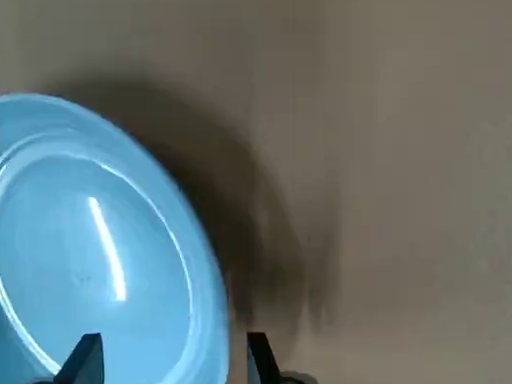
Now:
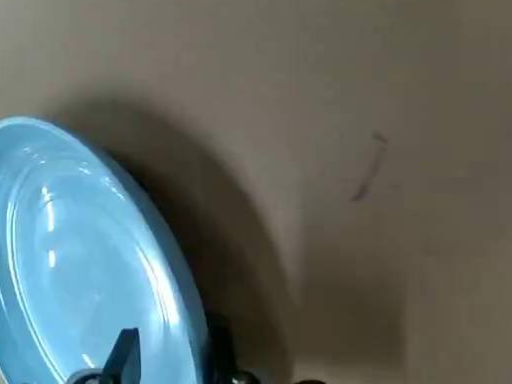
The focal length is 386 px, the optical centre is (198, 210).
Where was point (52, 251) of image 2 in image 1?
out of view
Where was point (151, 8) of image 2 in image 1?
out of view
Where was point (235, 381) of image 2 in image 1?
on the gripper
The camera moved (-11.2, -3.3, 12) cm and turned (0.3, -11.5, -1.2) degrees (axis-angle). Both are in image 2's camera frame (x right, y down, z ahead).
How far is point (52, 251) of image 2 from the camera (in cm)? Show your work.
Same point in image 1: out of view, so can't triangulate
Depth ≈ 23.8 cm
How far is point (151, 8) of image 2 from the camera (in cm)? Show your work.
Same point in image 1: out of view, so can't triangulate
Depth ≈ 14.1 cm
